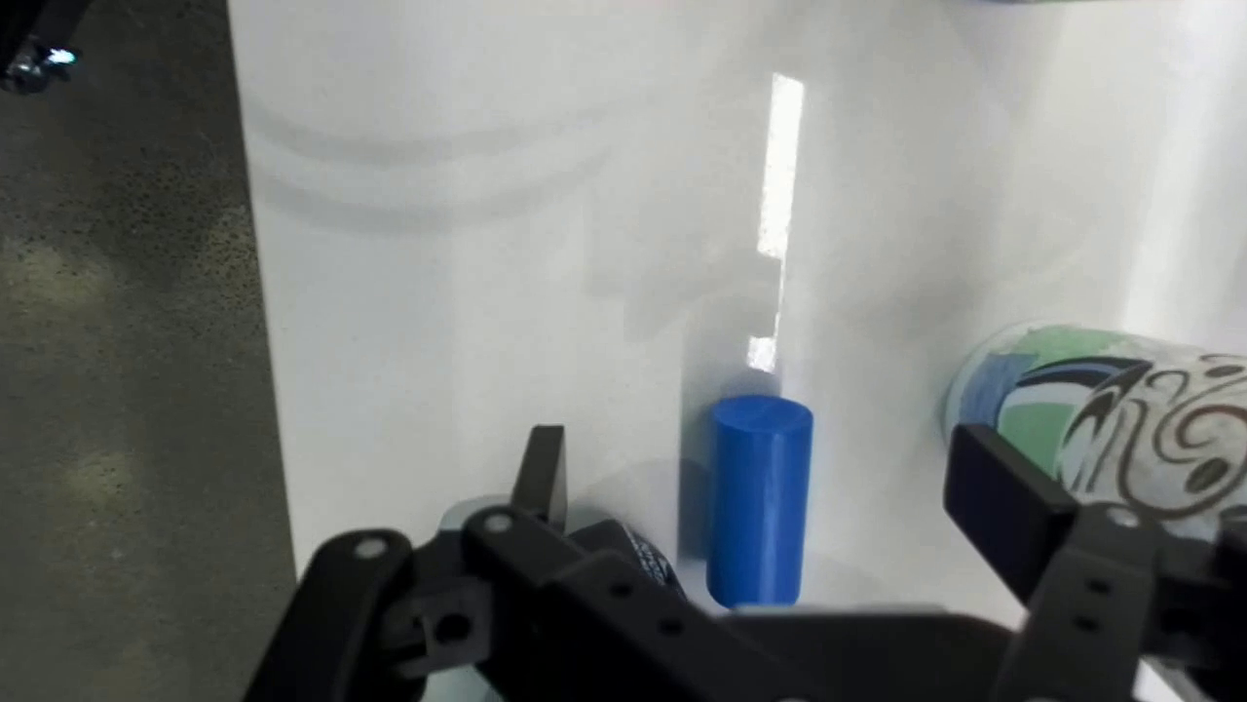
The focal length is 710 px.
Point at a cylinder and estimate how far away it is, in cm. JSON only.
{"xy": [758, 508], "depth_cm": 22.5}
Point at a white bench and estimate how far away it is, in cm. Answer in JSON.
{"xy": [469, 323], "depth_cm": 21.3}
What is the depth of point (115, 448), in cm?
107.0
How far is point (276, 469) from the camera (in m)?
1.118
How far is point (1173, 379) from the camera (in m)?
0.182
